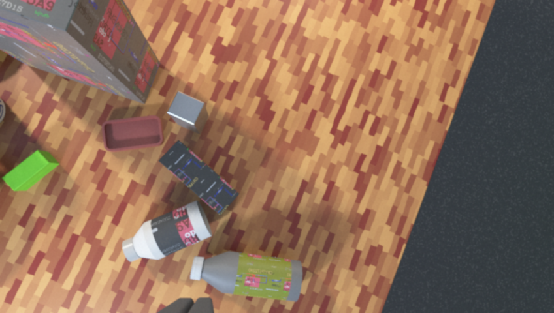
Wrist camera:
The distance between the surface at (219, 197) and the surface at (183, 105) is 13 centimetres.
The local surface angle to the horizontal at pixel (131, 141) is 0 degrees.
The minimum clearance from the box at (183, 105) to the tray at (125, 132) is 2 centimetres.
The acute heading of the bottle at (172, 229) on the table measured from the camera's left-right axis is 23 degrees.
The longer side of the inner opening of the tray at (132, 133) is 7 centimetres.
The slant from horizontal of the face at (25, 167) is 0 degrees.
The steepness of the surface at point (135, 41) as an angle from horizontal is 90 degrees.
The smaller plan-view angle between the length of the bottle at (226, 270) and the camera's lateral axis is 9 degrees.
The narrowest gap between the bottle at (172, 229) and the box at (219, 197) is 1 centimetre.
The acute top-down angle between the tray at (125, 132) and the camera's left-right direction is 9 degrees.
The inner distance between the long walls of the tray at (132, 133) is 4 centimetres.
